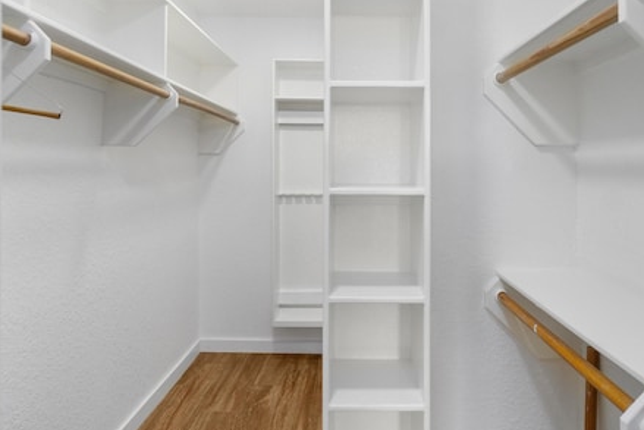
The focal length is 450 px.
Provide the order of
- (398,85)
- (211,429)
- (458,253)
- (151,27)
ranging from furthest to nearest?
1. (211,429)
2. (151,27)
3. (458,253)
4. (398,85)

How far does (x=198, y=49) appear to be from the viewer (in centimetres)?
266

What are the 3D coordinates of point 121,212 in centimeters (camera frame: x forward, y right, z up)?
(209, -89, 2)

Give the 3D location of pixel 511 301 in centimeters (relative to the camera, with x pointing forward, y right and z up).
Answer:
(130, 57, -26)

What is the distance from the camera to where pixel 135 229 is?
87.9 inches

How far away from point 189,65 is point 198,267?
1338 mm

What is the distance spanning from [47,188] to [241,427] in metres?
1.42

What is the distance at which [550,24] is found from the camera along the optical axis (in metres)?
0.90

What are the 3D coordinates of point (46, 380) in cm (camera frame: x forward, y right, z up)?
(162, -91, -55)

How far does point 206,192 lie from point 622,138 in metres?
2.56

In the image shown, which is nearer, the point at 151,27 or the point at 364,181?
the point at 364,181

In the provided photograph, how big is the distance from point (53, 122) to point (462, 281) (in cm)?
149

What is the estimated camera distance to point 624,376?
1180mm

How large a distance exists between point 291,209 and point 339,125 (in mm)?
1684

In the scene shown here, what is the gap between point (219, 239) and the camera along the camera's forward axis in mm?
3149

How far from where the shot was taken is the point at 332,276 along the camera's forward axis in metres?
1.38

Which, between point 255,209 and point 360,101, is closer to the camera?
point 360,101

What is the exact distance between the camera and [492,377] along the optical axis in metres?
1.47

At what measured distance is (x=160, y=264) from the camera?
2.53 metres

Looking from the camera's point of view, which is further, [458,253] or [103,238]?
[103,238]

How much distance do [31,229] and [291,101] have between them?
1.81 m

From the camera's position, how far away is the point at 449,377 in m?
1.47

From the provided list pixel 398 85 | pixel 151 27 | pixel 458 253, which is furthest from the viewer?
pixel 151 27
